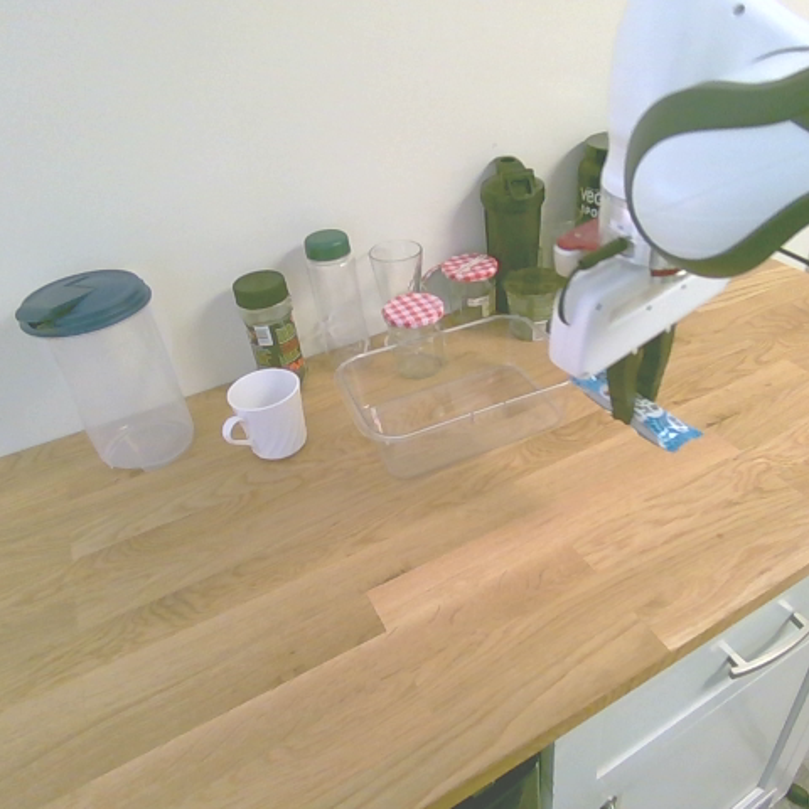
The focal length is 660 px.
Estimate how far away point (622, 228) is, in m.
0.472
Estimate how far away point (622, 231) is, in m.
0.473
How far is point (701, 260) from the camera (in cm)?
34.6
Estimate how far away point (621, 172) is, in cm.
45.6
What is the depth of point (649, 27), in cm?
39.2
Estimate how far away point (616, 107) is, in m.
0.434
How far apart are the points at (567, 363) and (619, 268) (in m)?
0.078
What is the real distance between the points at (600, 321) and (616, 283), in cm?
2.8
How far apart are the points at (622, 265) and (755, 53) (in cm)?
15.4
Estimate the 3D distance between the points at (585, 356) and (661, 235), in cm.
15.1
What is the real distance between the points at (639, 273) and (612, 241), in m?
0.032
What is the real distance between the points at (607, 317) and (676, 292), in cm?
8.1
